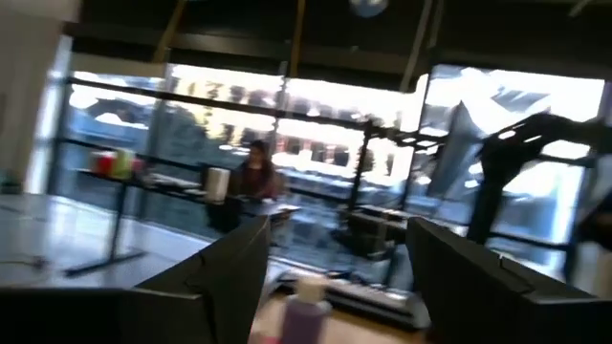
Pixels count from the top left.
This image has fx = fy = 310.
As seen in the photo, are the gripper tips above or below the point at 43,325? In the photo, the gripper tips are above the point at 43,325.
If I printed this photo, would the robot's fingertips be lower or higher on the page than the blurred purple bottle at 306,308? The robot's fingertips are higher in the photo.
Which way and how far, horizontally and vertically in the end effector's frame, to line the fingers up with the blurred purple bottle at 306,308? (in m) To center the blurred purple bottle at 306,308 on the tool axis, the gripper moves 0.013m to the left and 0.192m down.
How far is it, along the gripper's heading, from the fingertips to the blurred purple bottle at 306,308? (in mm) Along where the gripper points, the separation between its tips and the blurred purple bottle at 306,308 is 166mm.
